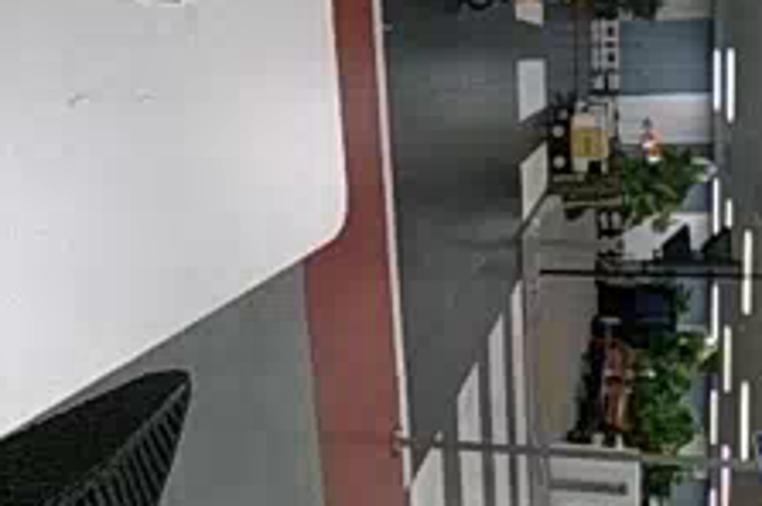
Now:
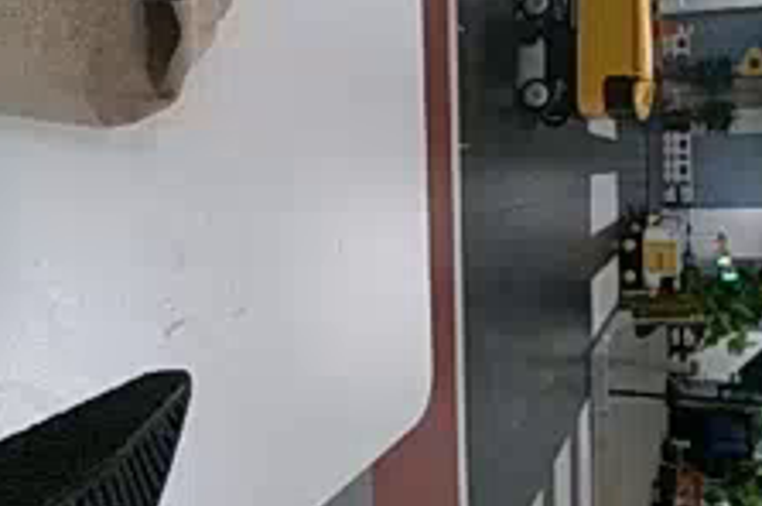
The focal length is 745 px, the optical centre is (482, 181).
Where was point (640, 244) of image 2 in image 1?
[568, 130]
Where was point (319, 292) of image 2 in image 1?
[223, 97]
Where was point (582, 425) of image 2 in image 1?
[515, 303]
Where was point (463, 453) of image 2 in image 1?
[398, 328]
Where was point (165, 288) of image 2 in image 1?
[60, 63]
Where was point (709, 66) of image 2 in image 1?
out of view
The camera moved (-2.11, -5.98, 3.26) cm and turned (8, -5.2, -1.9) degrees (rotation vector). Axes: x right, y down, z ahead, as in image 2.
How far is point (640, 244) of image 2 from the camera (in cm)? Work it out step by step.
In image 1: (568, 130)
Lens distortion: small
Without the rotation = (568, 130) rotated by (-8, 5.2, 1.9) degrees = (638, 238)
Parallax in y = 238 − 244 = -6 px, too small to triangulate
Depth ≈ 905.8 cm
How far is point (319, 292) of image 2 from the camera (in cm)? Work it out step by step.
In image 1: (223, 97)
Lens distortion: small
Without the rotation = (223, 97) rotated by (-8, 5.2, 1.9) degrees = (299, 195)
Parallax in y = 195 − 292 = -97 px
Pixels from centre = 195 − 181 = 14 px
Depth = (focal length × move down − pixels from centre × move ahead) / parallax = (745 × (-5.98) − 14 × 3.26) / (-97) = (-4455.1 − 45.64) / (-97) = -4500.74 / (-97) = 46.4 cm
